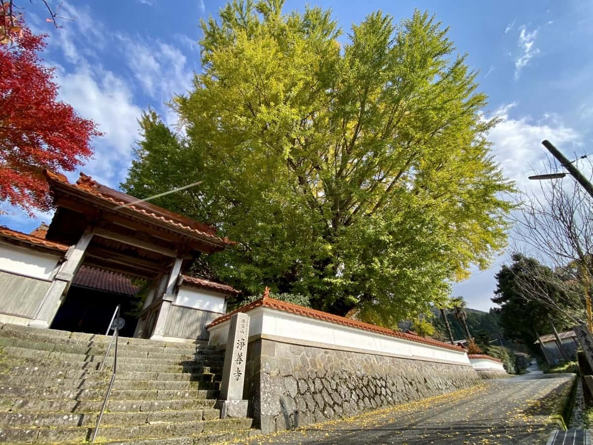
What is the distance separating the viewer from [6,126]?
359 inches

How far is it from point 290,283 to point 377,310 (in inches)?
139

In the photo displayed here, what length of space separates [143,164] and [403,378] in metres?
14.2

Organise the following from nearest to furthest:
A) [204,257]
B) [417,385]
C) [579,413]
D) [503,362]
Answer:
[579,413]
[417,385]
[204,257]
[503,362]

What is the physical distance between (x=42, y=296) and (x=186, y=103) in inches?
375

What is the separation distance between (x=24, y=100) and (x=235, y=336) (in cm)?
1188

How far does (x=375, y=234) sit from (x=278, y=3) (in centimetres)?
1441

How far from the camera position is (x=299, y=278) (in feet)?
32.2

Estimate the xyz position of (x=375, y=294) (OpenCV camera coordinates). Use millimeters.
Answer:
(2802, 2573, 9062)

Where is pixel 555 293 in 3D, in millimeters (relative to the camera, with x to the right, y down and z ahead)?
(6956, 1920, 6855)

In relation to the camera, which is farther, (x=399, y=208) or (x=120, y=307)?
(x=120, y=307)

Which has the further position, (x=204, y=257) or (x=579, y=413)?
(x=204, y=257)

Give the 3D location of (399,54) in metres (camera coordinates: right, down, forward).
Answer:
(4.09, -6.69, 10.16)

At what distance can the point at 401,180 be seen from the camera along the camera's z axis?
11375 mm

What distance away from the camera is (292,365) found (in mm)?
5863

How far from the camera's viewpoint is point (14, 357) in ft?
13.9

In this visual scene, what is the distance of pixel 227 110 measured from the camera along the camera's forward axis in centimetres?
999

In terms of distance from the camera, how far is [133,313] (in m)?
11.7

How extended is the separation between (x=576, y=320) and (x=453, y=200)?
5.43m

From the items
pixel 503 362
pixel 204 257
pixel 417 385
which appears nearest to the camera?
pixel 417 385

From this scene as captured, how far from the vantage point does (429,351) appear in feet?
36.5

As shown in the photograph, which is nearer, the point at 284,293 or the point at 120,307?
the point at 284,293

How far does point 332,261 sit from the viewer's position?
9.24 m
